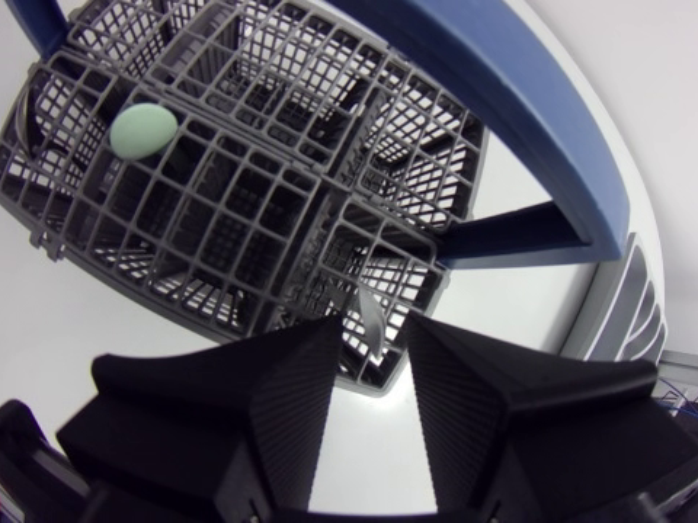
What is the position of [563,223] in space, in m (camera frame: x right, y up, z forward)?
(0.054, 0.009, 0.070)

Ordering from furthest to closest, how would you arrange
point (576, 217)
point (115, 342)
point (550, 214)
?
point (115, 342)
point (550, 214)
point (576, 217)

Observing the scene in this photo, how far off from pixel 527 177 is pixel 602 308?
0.608 ft

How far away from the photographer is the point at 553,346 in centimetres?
33.6

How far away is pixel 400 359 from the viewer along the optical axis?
0.443 ft

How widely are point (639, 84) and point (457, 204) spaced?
0.497m

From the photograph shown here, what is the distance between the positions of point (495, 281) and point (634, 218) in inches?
15.02

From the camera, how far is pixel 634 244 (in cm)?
31.3

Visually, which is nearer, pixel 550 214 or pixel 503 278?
pixel 550 214

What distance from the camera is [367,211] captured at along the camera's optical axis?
13.2 centimetres

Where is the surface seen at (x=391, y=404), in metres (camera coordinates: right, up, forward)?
(0.036, -0.127, 0.270)

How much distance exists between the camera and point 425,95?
143mm

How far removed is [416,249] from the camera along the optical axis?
0.141 metres

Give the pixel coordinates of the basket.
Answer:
[214, 204]

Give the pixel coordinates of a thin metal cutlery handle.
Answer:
(377, 323)

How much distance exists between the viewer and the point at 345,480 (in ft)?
0.847

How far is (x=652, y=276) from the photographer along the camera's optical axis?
1.116 feet

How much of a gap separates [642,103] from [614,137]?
0.085 m

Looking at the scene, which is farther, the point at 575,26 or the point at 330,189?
the point at 575,26
